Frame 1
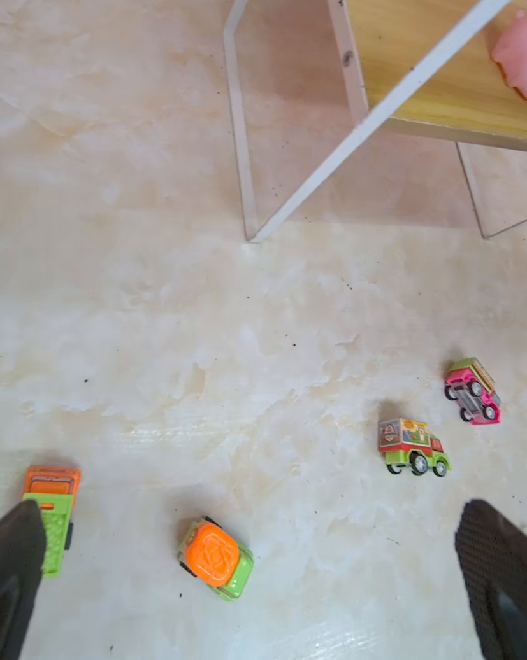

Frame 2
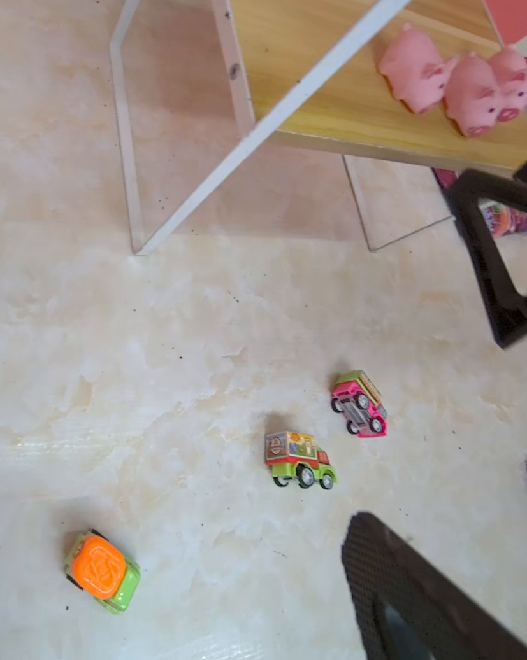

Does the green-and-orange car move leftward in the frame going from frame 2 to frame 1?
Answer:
no
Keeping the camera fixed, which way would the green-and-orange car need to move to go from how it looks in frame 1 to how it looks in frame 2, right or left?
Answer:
left
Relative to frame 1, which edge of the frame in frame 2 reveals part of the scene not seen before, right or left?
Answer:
right
